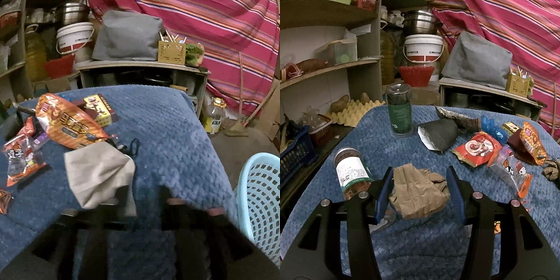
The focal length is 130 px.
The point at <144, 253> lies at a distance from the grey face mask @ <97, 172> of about 9.5 centimetres.
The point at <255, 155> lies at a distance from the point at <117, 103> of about 32.9 centimetres.
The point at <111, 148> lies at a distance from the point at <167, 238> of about 11.8 centimetres.
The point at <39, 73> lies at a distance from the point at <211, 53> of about 136.3 centimetres.
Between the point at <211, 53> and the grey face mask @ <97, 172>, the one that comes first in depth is the grey face mask @ <97, 172>.
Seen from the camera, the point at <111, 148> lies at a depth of 15.4 centimetres.
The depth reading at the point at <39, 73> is 66.5 centimetres.
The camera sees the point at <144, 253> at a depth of 9.3 centimetres.
